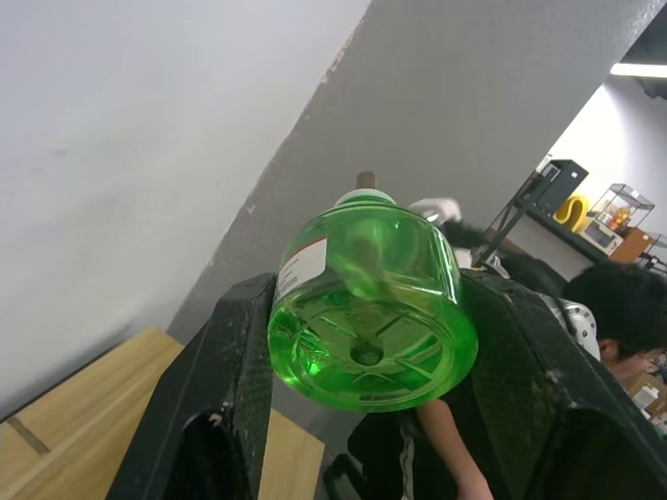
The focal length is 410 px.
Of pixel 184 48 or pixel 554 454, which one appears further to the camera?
pixel 184 48

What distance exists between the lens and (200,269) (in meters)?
0.715

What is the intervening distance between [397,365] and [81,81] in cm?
22.6

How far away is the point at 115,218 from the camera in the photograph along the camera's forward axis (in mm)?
334

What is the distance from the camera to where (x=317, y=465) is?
54.4cm

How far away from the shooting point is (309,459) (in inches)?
21.21

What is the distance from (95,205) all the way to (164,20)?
0.137m

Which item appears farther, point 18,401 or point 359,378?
point 18,401

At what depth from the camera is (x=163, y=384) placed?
0.207ft

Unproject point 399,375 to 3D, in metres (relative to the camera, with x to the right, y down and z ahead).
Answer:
(0.015, 0.028, 0.092)

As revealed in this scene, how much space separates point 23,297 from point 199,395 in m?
0.297

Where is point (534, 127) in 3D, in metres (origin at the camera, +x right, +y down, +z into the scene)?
(0.321, -0.191, 0.649)

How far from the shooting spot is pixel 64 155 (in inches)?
9.39

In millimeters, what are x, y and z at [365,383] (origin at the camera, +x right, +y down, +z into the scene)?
(8, 31, 95)

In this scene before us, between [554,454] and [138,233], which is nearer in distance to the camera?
[554,454]

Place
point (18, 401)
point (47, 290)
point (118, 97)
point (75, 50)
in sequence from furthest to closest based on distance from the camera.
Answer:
point (18, 401)
point (47, 290)
point (118, 97)
point (75, 50)

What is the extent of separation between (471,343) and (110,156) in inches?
10.95

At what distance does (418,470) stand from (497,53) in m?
0.823

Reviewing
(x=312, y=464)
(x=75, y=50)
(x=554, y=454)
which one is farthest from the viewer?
(x=312, y=464)

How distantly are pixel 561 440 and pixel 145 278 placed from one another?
49.4cm

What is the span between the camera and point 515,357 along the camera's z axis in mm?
68

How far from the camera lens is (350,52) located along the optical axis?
2.121ft

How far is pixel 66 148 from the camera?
0.237 m
